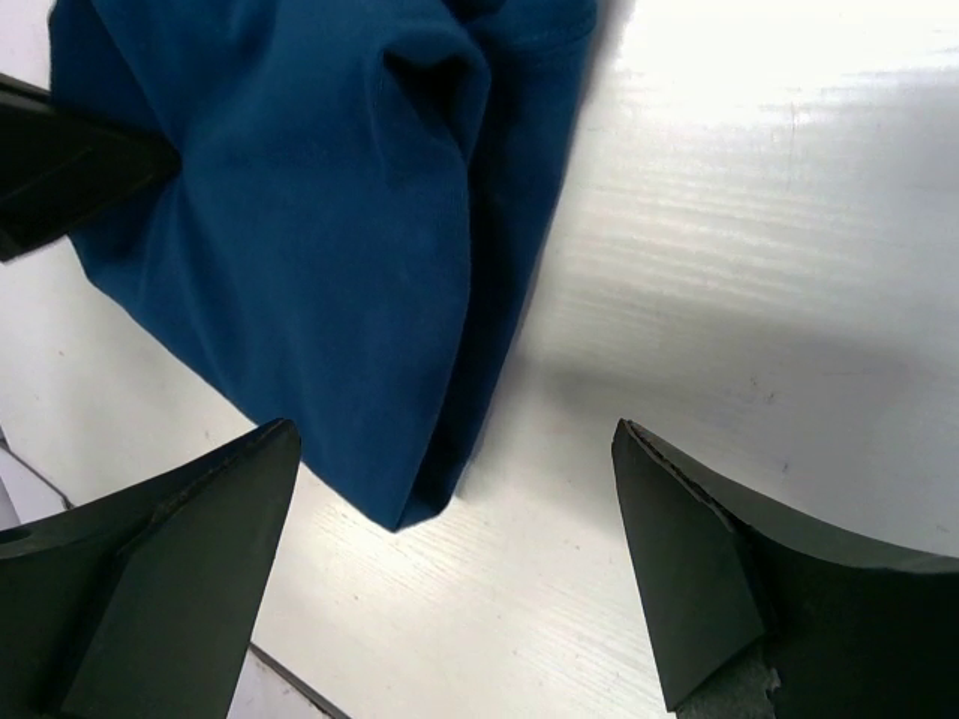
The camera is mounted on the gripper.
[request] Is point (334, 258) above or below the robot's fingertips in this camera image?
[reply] above
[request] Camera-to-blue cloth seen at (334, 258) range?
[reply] 220 millimeters
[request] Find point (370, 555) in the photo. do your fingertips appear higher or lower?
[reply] higher
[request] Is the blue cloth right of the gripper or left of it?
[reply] left
